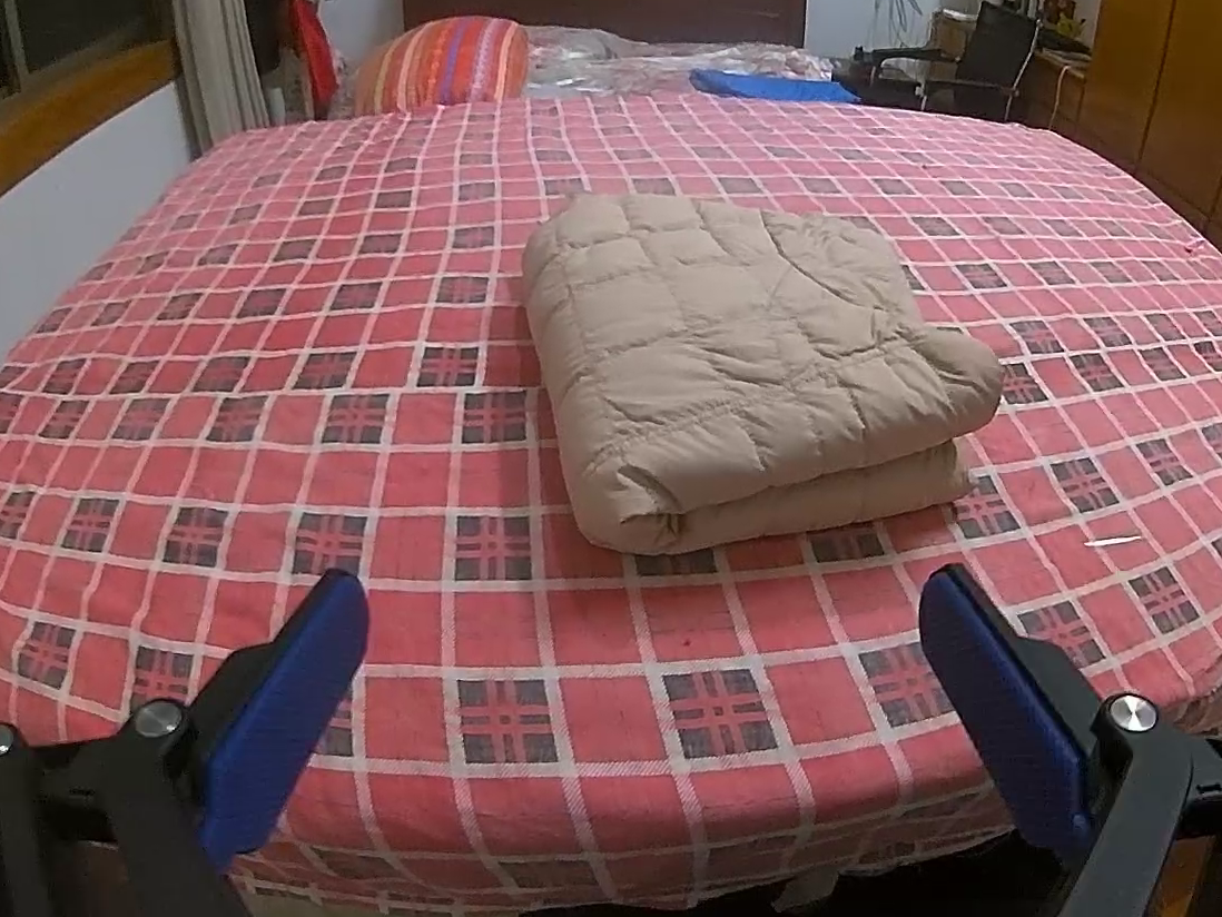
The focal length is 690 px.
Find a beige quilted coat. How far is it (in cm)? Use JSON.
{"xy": [754, 365], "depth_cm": 33.2}
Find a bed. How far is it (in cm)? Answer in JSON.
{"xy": [87, 398], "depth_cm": 43.0}
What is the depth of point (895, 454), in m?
0.32
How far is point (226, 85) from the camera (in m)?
2.02
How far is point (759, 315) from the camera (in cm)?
36.3
